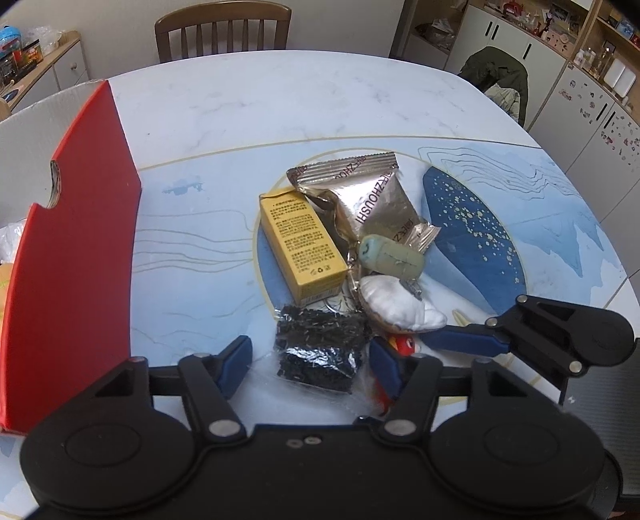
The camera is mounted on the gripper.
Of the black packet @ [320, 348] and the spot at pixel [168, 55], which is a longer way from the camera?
the spot at pixel [168, 55]
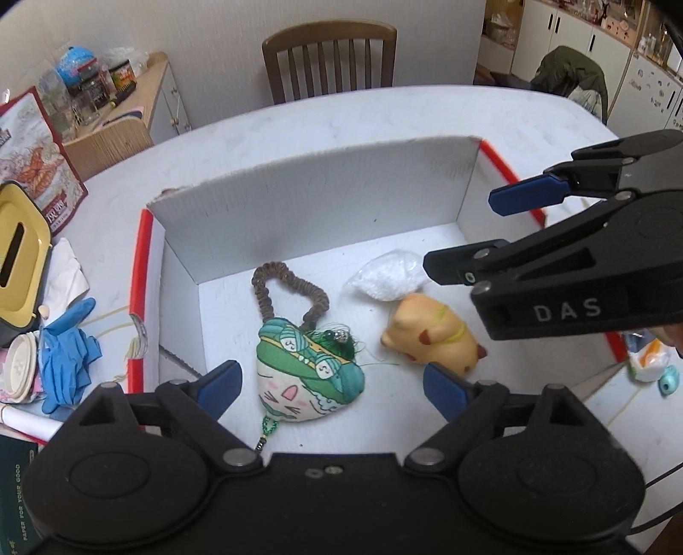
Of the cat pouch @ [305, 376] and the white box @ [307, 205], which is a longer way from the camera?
the white box
